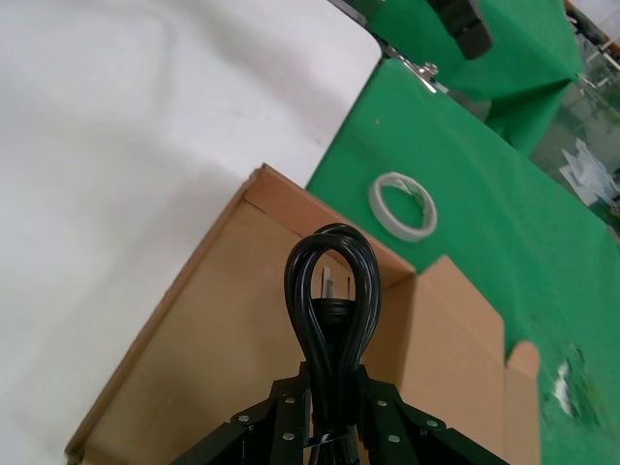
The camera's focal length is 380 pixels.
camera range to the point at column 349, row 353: 14 cm
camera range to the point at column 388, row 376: 31 cm
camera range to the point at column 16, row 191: 28 cm
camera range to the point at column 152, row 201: 32 cm
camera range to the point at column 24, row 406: 22 cm
